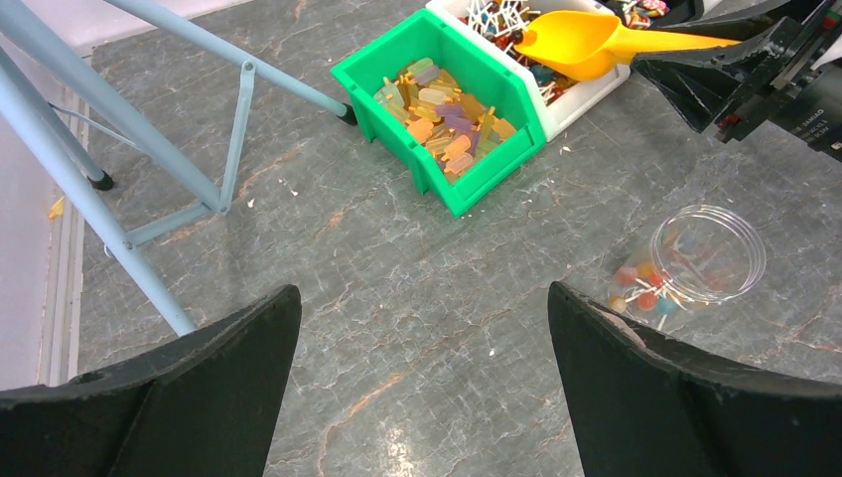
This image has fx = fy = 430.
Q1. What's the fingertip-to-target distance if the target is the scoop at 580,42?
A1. 354 mm

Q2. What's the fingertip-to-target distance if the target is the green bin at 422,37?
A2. 365 mm

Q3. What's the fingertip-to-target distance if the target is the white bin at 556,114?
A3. 317 mm

